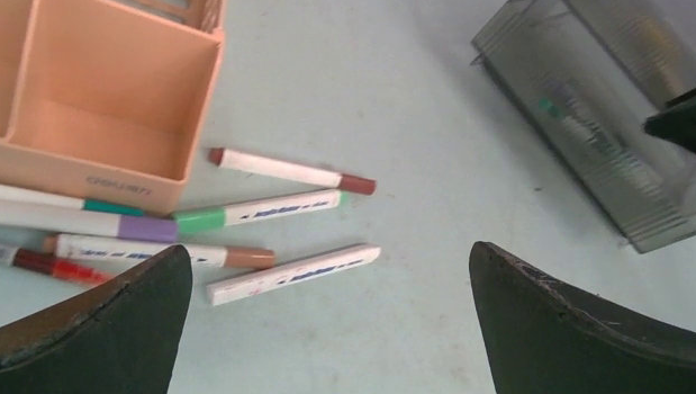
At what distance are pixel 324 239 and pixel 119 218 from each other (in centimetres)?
13.1

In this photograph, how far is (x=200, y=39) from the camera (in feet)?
0.801

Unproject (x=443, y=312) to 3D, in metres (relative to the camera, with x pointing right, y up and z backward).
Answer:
(0.069, -0.083, -0.351)

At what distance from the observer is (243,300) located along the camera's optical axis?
28.1 cm

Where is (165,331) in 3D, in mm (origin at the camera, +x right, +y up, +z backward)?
(-48, -35, -125)

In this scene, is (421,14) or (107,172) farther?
(421,14)

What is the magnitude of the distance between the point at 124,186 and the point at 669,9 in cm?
56.4

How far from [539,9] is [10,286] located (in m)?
0.455

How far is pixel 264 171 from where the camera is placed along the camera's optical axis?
0.324 meters

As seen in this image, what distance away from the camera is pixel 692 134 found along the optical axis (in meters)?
0.366

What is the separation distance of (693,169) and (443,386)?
324 millimetres

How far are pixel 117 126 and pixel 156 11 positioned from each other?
111 mm

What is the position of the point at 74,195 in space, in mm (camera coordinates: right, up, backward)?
(-147, 1, -254)

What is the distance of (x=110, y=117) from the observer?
11.44 inches

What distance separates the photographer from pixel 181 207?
0.289 metres

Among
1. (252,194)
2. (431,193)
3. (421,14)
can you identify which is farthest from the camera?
(421,14)

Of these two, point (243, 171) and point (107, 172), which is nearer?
point (107, 172)

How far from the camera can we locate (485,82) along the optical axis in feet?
1.743

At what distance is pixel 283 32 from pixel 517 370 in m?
0.362

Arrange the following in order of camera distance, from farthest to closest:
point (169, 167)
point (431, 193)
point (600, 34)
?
point (600, 34)
point (431, 193)
point (169, 167)

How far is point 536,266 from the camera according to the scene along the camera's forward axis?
0.428m

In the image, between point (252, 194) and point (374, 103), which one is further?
point (374, 103)

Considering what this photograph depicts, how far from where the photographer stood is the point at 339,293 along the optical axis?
315 mm
